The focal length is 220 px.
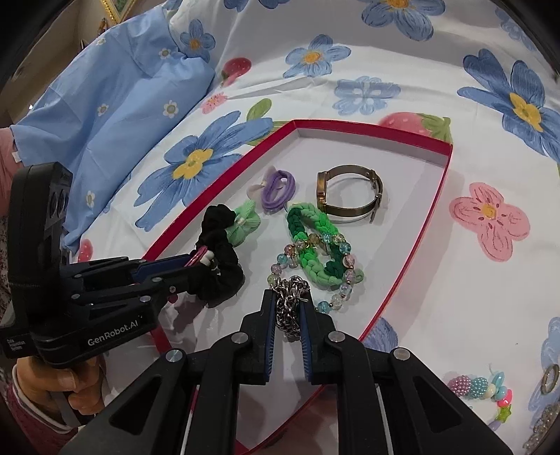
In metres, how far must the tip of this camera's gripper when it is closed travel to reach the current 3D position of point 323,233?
0.06

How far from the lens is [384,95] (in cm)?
24.8

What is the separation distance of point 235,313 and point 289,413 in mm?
84

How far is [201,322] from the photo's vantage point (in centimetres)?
15.9

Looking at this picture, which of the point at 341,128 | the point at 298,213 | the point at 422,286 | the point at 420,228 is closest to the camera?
the point at 422,286

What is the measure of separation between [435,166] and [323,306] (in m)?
0.17

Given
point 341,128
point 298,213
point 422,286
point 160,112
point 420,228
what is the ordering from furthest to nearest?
1. point 160,112
2. point 341,128
3. point 298,213
4. point 420,228
5. point 422,286

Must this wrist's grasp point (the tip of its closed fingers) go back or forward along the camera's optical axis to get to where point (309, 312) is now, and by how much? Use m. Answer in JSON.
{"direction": "back", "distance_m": 0.030}

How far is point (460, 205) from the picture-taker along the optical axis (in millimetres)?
135

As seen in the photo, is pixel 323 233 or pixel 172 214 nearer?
pixel 323 233

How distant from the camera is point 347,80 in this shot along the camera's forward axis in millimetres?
277

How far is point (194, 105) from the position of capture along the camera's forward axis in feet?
1.60

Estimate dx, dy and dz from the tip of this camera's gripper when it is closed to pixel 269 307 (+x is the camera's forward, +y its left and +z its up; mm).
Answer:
(-28, 9, 4)

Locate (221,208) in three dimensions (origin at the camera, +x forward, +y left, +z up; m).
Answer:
(0.180, 0.054, 0.027)

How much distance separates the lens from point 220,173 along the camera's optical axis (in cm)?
26.5

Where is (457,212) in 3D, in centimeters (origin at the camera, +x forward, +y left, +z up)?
(13.2, -14.1, 2.2)

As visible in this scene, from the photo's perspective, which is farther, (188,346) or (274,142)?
(274,142)

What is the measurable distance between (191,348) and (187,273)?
0.06m

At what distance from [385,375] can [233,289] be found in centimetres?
12.8

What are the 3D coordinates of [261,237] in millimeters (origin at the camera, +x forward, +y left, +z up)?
(193, 20, 2)

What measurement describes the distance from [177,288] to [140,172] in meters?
0.42

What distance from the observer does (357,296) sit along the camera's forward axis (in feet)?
0.43

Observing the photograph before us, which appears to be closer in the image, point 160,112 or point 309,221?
point 309,221

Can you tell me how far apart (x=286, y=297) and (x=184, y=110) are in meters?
0.59

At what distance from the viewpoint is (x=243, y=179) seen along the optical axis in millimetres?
249

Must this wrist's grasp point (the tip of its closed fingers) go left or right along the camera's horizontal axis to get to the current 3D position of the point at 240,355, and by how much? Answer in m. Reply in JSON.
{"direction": "left", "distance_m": 0.018}

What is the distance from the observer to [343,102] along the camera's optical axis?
28.7cm
